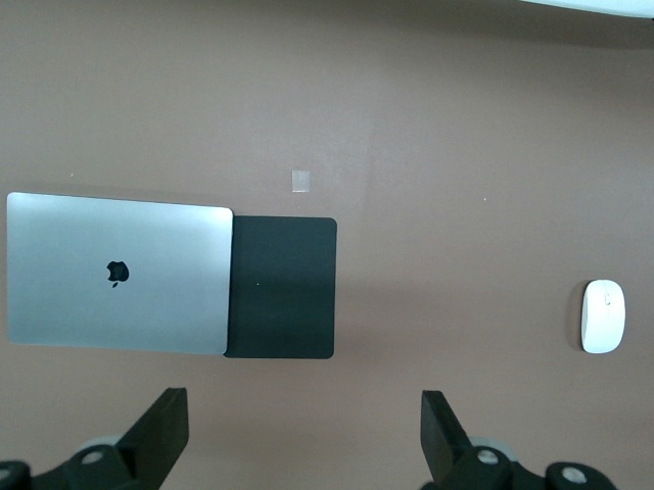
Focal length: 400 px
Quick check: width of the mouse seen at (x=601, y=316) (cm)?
Roughly 6.4 cm.
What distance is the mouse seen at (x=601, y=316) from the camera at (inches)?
The camera is 22.6 in from the mouse seen at (x=601, y=316).
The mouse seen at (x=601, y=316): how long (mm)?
111 mm, roughly.
